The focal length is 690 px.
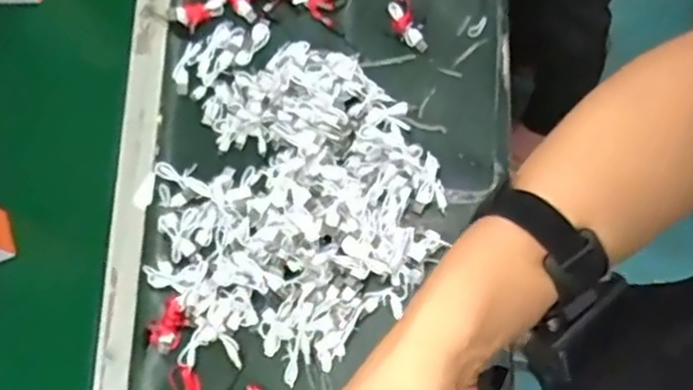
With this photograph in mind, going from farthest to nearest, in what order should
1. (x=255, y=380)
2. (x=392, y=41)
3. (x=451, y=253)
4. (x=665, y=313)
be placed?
(x=392, y=41) > (x=255, y=380) > (x=665, y=313) > (x=451, y=253)

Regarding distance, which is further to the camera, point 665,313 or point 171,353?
point 171,353

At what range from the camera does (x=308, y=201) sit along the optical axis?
705mm

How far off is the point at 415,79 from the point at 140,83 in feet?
1.075

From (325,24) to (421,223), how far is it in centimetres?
27.7

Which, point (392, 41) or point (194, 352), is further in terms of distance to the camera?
point (392, 41)

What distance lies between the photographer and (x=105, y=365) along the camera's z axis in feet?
2.517

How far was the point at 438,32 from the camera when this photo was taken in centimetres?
83.8

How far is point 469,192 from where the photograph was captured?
76.3 centimetres

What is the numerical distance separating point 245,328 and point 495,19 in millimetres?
462

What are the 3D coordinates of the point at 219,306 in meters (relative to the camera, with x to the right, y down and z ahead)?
(-0.134, 0.121, 0.755)

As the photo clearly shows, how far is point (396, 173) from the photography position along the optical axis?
0.759 metres

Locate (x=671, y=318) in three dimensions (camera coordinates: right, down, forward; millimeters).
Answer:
(194, 73, 390)

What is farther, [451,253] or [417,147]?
[417,147]

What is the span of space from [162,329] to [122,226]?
12.9 cm

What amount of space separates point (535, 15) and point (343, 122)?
37.7 cm

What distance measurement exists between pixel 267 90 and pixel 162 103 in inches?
5.16

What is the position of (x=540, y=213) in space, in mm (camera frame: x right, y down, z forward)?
(100, 9, 347)

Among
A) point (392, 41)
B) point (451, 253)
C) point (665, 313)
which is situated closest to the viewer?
point (451, 253)

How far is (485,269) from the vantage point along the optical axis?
1.051 feet

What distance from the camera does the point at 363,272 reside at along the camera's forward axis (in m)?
0.726

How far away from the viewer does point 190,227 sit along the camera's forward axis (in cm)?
78.5

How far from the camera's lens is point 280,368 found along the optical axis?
2.428 ft
